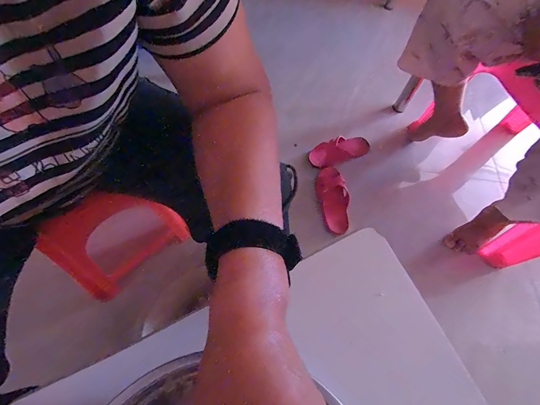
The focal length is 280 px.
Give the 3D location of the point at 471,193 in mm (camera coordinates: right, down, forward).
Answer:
(741, -34, 1045)

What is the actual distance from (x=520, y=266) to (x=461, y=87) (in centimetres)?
59.7

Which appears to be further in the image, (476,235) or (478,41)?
(476,235)

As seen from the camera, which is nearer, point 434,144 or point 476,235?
point 476,235

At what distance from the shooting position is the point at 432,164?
3.304ft

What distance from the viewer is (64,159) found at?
0.227 m

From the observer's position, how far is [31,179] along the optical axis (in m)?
0.225

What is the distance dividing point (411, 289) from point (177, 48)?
1.094 ft

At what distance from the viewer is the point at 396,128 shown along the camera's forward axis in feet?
3.657

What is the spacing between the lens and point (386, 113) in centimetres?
114.7

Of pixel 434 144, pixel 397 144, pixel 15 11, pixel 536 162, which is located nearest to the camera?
pixel 15 11

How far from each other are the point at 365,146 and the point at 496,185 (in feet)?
1.572

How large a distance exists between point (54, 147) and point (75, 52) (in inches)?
3.13

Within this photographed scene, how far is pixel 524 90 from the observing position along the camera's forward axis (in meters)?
0.587

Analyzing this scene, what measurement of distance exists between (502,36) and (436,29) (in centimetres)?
12.9

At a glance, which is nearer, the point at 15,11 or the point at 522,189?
the point at 15,11

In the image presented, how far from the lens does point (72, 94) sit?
0.195 meters

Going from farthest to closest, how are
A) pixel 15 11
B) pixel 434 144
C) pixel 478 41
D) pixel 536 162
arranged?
pixel 434 144 → pixel 478 41 → pixel 536 162 → pixel 15 11

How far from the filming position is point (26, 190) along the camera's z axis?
227mm

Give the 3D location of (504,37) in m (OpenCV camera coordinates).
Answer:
(0.470, -0.329, 0.569)

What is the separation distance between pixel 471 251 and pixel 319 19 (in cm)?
107.8

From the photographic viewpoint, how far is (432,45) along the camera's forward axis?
679 millimetres

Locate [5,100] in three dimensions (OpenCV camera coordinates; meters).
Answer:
(-0.173, -0.067, 0.187)
